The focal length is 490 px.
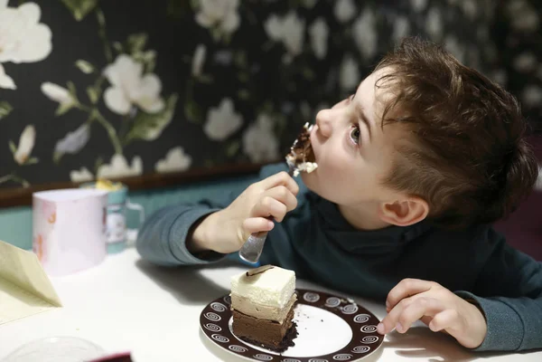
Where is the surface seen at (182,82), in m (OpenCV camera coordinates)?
(-0.22, -0.24, 1.19)

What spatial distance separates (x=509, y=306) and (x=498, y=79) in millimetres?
1585

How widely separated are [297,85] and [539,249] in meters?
0.78

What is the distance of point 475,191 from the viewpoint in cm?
80

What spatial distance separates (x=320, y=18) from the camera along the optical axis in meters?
1.47

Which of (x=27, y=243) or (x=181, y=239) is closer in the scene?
(x=181, y=239)

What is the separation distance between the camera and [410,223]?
0.82 meters

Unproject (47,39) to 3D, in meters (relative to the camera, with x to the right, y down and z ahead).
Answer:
(-0.45, -0.28, 0.98)

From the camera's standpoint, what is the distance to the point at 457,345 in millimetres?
743

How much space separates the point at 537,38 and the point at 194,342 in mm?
1871

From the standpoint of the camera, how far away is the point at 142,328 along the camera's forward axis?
0.73 metres

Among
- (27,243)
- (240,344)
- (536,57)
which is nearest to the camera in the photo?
(240,344)

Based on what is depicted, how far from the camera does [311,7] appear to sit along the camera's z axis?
1437 millimetres

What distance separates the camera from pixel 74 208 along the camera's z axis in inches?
35.9

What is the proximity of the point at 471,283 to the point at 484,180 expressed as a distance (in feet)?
0.68

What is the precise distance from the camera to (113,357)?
0.57 meters

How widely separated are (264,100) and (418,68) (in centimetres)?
67

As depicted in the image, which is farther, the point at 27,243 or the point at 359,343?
the point at 27,243

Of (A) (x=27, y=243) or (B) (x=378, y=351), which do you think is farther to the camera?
(A) (x=27, y=243)

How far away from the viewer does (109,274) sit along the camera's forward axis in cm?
94

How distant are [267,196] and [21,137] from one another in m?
0.56

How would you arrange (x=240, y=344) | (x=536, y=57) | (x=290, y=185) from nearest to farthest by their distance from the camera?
(x=240, y=344) → (x=290, y=185) → (x=536, y=57)

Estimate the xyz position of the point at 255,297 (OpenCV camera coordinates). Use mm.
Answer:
(-22, 164, 687)
